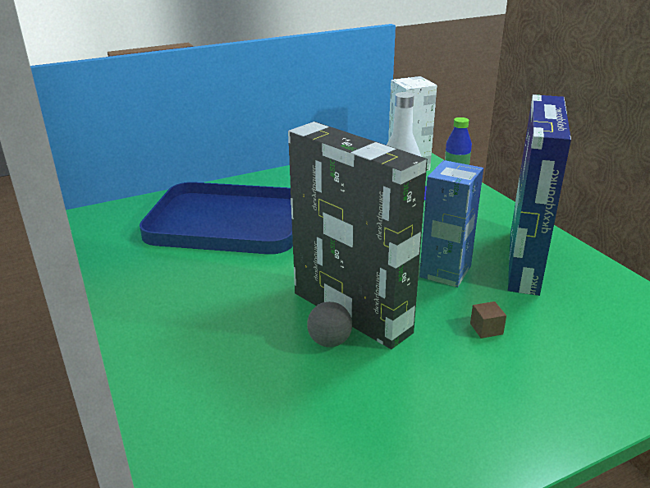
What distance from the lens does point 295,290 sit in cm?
104.9

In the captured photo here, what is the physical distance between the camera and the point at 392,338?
91.9 cm

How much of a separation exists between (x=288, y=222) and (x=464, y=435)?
24.03 inches

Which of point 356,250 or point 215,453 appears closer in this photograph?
point 215,453

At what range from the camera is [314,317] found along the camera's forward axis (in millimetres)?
907

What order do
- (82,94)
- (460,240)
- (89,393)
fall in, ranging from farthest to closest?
(82,94), (460,240), (89,393)

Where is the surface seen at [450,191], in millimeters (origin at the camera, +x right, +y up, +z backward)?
(198, 83, -990)

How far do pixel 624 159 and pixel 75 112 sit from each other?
3.974 ft

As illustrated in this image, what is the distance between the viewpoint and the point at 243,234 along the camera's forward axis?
1226 millimetres

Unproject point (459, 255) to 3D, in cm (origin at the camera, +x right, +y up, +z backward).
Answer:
(22.1, -2.0, -103.6)

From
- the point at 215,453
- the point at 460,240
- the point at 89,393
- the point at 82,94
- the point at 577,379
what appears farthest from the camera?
the point at 82,94

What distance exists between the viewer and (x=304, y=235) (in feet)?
3.203

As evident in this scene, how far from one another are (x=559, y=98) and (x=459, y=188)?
0.263m

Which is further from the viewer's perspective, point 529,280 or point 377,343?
point 529,280

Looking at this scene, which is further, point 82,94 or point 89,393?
point 82,94

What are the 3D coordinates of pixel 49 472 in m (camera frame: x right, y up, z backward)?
(-0.694, -0.576, -1.584)

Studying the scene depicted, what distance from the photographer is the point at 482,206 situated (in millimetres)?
1325

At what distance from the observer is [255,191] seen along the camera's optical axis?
136.1 centimetres

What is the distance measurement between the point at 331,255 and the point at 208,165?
718 millimetres

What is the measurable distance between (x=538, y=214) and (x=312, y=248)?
0.355 meters

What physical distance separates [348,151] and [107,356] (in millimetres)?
462

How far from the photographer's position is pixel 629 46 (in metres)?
1.319

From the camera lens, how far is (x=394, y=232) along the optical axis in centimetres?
83.2
